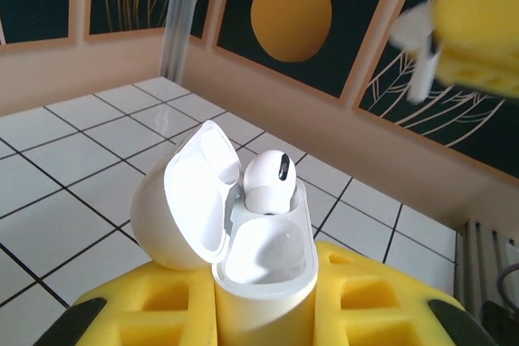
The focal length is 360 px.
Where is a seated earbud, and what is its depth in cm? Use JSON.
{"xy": [271, 177], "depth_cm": 9.7}
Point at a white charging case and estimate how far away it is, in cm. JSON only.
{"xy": [262, 259], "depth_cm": 7.5}
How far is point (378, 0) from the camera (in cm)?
64.2
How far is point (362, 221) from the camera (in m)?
0.581
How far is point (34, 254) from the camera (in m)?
0.377
